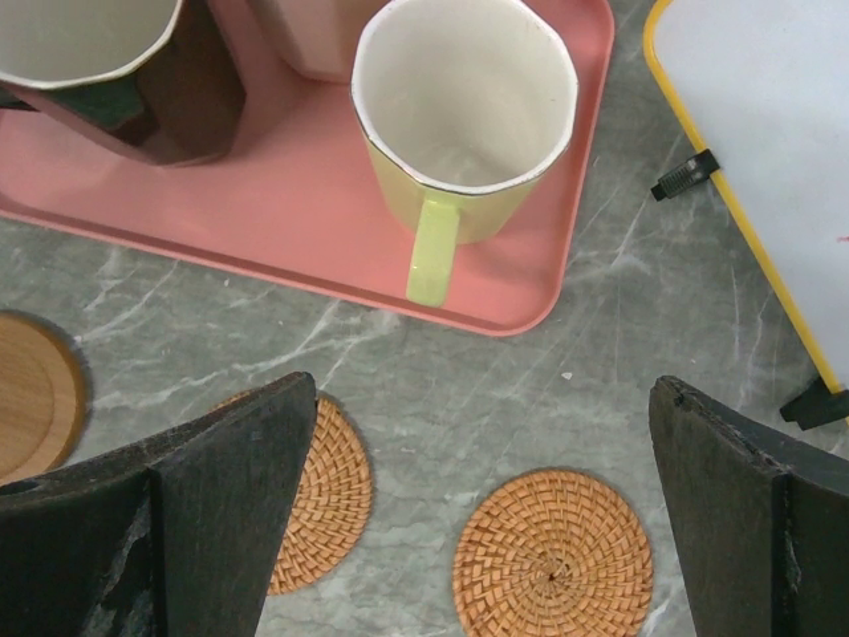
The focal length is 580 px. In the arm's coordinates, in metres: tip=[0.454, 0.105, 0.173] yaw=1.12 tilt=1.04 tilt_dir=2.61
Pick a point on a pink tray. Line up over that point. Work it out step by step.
Pink tray: at (272, 215)
Going straight down, the gripper lands at: (453, 401)
Error right in the picture: about -0.097 m
Error up in the picture: about 0.097 m
Picture right, in the arm's axes = (cos(yaw), sin(yaw)) = (cos(1.12), sin(1.12)) = (0.436, 0.900)
Picture up, in the arm's axes = (-sin(yaw), cos(yaw)) = (-0.900, 0.436)
Move = error right * picture right + error up * picture up = -0.097 * (0.436, 0.900) + 0.097 * (-0.900, 0.436) = (-0.130, -0.045) m
New position = tip + move = (0.454, 0.105) + (-0.130, -0.045) = (0.324, 0.060) m
Distance to move = sqrt((-0.130)^2 + (-0.045)^2) = 0.138 m
Lined up already (within 0.02 m)? 0.138 >= 0.02, so no
